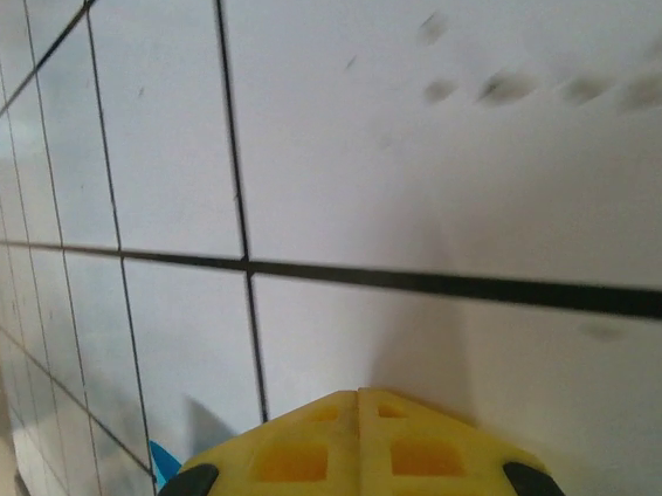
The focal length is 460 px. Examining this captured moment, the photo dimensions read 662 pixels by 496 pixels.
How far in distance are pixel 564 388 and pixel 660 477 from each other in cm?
1.5

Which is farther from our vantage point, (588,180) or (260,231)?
(260,231)

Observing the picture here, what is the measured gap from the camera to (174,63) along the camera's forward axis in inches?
5.43

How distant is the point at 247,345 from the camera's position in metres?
0.130

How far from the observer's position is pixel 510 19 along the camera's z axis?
0.063 m

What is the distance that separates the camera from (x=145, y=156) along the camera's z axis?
163 millimetres

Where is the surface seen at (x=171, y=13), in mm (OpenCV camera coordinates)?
(-47, -69, 135)

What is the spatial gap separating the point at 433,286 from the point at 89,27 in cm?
18.3

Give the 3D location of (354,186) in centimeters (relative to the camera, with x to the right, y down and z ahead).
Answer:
(0.5, -1.2, 9.1)

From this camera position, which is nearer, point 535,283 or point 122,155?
point 535,283

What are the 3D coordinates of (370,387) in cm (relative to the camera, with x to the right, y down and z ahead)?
(0.8, 2.9, 9.5)

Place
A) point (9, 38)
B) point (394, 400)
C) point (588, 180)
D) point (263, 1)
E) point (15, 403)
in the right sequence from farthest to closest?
1. point (15, 403)
2. point (9, 38)
3. point (263, 1)
4. point (394, 400)
5. point (588, 180)

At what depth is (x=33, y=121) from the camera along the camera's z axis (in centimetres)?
28.0

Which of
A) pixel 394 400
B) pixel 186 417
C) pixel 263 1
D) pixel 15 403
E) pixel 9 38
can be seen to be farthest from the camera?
pixel 15 403

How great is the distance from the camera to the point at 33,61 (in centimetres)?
26.0

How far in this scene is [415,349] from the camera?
0.279ft

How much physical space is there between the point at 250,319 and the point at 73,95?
0.159 meters

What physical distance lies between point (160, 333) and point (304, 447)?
0.399ft

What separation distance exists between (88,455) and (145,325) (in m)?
0.172

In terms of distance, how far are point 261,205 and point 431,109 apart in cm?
5.4

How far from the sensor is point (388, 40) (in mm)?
79

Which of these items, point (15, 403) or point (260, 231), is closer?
point (260, 231)

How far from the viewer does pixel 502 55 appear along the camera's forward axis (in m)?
0.065
